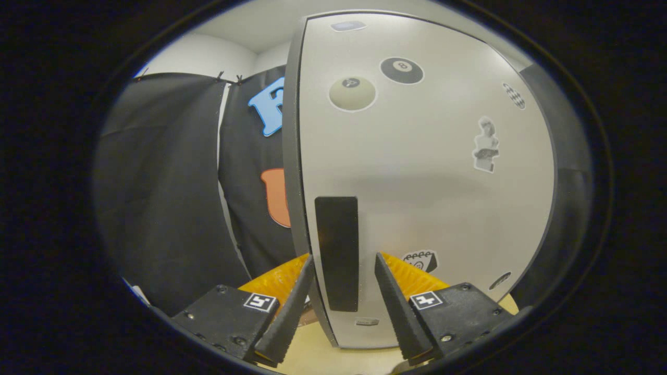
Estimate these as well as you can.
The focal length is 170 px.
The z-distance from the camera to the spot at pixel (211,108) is 0.685 m.
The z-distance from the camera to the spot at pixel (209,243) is 0.669 m.
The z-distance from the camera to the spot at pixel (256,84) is 0.759 m.
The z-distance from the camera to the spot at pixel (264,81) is 0.749 m.
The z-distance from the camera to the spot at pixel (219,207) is 0.755 m.
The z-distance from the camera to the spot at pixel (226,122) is 0.786 m.
